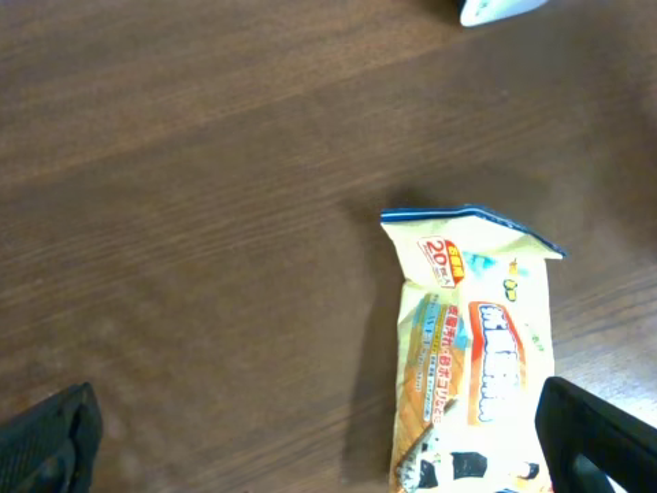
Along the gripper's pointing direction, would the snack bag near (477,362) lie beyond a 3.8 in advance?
Yes
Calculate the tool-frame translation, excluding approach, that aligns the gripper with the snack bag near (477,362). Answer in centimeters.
Right 10.3 cm, then down 12.5 cm
